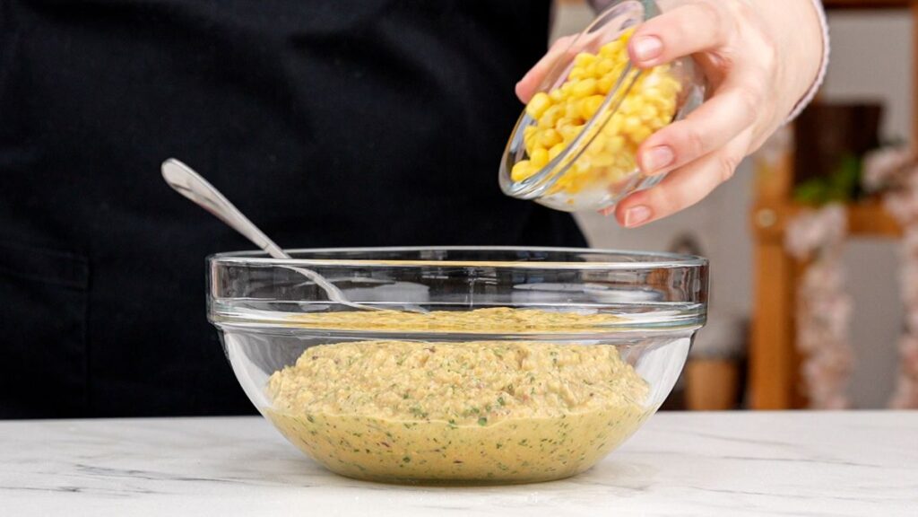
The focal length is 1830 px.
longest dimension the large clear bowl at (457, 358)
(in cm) Approximately 19.6 cm.
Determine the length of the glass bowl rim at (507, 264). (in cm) Approximately 22.6 cm.
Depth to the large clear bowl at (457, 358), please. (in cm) Approximately 77.0 cm.
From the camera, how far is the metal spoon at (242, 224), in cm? Approximately 89.2 cm.
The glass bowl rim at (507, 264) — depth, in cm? Approximately 78.3 cm.
